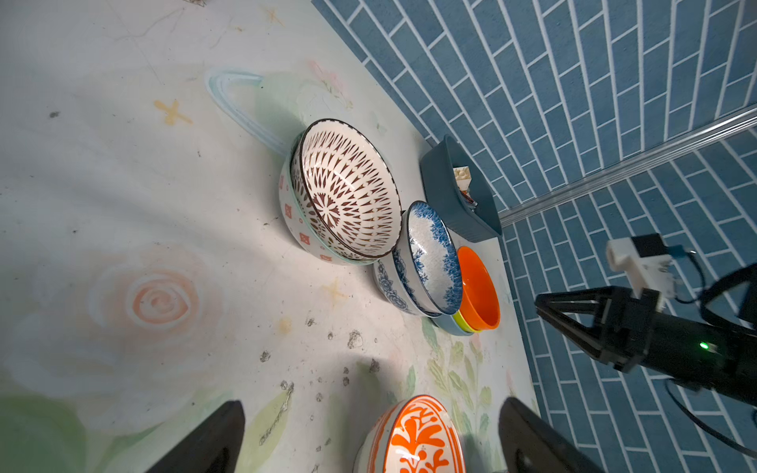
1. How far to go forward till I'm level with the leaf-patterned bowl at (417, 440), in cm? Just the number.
8.6
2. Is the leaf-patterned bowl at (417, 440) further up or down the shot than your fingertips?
down
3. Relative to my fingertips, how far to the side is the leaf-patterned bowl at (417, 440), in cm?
right by 4.5
